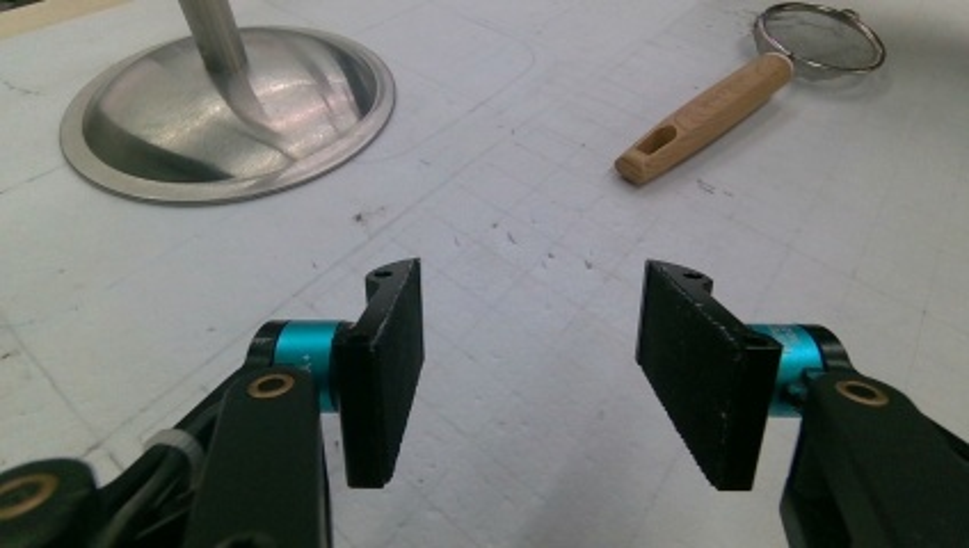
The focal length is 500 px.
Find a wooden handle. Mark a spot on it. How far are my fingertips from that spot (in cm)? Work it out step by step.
Where the fingertips would meet: at (527, 306), depth ~ 11.4 cm
Wooden handle: at (741, 92), depth ~ 23.0 cm
Ahead = object depth - fingertip depth = 23.0 - 11.4 = 11.6 cm
Right of the fingertips ~ 11.0 cm
Down from the fingertips ~ -9.2 cm
Straight-line distance = sqrt(ahead**2 + right**2 + down**2) = sqrt(11.6**2 + 11.0**2 + (-9.2)**2) = 18.4 cm
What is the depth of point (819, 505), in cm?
6.3
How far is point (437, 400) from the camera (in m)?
0.15
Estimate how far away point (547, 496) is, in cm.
13.2
